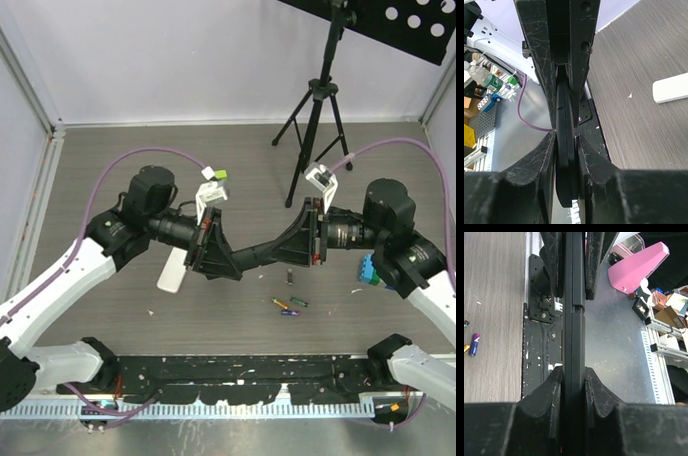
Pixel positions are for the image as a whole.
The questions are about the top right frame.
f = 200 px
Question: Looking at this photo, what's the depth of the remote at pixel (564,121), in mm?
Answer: around 139 mm

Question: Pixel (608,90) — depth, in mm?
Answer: around 574 mm

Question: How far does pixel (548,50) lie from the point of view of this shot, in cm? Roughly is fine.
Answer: around 17 cm

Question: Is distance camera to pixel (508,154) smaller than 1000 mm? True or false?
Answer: true

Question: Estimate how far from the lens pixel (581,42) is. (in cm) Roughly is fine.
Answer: around 17 cm

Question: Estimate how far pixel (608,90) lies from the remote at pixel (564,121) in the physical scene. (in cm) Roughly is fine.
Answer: around 45 cm

